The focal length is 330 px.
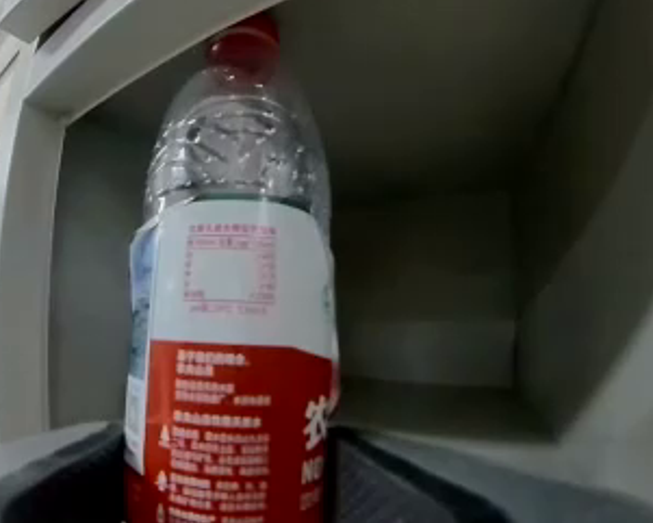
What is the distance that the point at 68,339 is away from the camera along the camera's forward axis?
0.493 ft

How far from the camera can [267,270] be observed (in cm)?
7.7

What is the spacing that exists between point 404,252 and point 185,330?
0.396 metres

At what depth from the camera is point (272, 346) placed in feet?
0.241

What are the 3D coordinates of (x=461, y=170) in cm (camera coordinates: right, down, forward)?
(13.9, -9.0, 33.9)

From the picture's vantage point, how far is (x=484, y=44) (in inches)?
6.13

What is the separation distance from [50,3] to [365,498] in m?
0.221

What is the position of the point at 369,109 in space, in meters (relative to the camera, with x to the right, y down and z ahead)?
(0.032, -0.100, 0.216)

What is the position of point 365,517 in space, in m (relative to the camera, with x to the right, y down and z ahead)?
(0.014, 0.064, 0.074)

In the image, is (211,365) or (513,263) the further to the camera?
(513,263)

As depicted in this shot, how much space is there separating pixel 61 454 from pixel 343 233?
1.428 feet

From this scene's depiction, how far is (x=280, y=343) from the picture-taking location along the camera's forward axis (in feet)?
0.245

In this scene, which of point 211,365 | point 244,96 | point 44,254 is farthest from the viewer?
point 44,254

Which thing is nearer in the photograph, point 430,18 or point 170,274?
point 170,274

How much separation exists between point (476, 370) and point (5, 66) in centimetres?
258.5

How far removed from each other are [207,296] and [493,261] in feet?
1.344

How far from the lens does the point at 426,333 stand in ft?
1.399

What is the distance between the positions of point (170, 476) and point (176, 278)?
4.8 centimetres

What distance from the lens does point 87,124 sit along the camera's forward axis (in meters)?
0.170

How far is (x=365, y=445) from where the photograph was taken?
0.267 ft

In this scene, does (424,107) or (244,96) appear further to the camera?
(424,107)

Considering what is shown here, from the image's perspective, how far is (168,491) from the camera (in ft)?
0.202

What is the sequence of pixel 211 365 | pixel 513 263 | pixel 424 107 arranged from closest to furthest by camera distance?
pixel 211 365 → pixel 424 107 → pixel 513 263
